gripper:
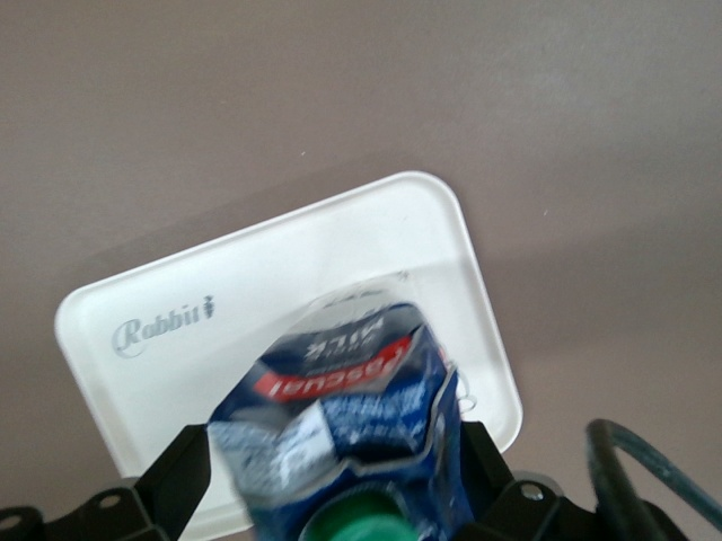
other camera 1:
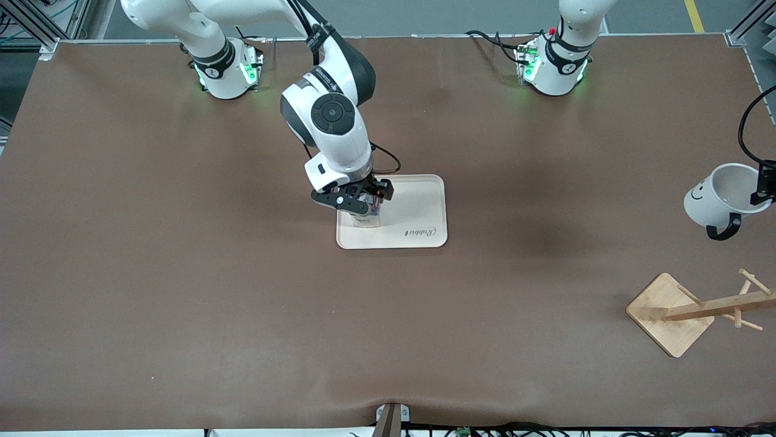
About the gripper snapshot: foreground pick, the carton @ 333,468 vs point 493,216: The carton @ 333,468
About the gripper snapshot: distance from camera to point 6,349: 33.4cm
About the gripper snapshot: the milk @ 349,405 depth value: 11.7cm
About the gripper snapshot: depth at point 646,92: 28.8cm
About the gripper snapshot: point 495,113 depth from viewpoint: 29.4cm
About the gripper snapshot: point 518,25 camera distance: 28.5cm
